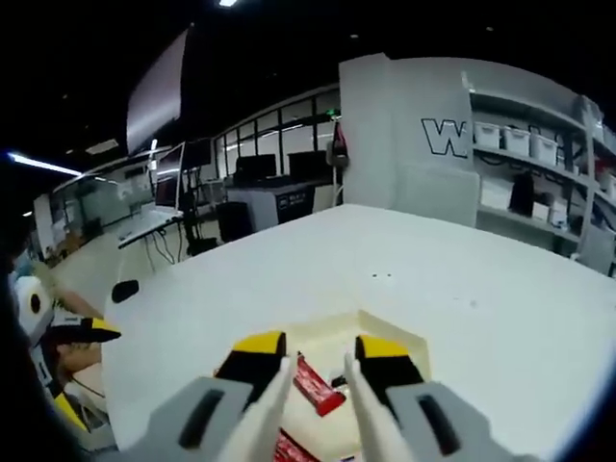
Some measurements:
distance from camera to the red packet @ (314, 382)? Use m. Just the number. 0.193
What's the distance from my viewpoint to point (263, 337)? Use m. Just the number. 0.095
Say the depth of point (331, 269). Use m. Just the number. 0.479
Distance of point (245, 128) relative to the red packet @ (314, 382)? Use m. Just the number. 5.408
